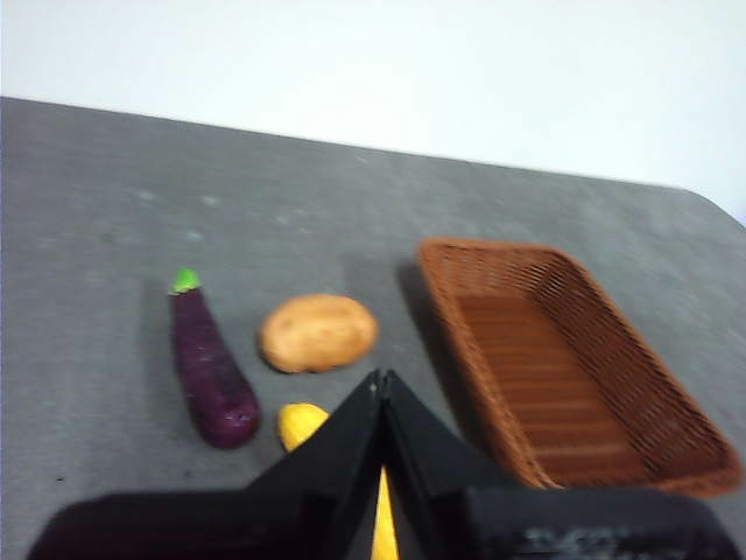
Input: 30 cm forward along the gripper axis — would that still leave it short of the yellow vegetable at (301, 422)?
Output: No.
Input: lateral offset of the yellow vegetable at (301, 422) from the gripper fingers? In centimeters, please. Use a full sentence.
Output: The off-center distance of the yellow vegetable at (301, 422) from the gripper centerline is 5.5 cm to the left.
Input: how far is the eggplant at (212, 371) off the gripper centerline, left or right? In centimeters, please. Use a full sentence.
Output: With respect to the gripper tips, the lateral displacement of the eggplant at (212, 371) is 11.7 cm to the left.
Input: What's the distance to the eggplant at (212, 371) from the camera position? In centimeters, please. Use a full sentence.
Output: From the viewpoint of this photo, the eggplant at (212, 371) is 36.6 cm away.
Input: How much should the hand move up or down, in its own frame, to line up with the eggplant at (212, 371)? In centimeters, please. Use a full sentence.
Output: The TCP, moving up or down in the gripper's own frame to center on the eggplant at (212, 371), needs to go 11.5 cm down.
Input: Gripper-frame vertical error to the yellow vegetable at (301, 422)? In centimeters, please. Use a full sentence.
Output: In the end effector's frame, the vertical correction needed to align with the yellow vegetable at (301, 422) is 14.4 cm down.
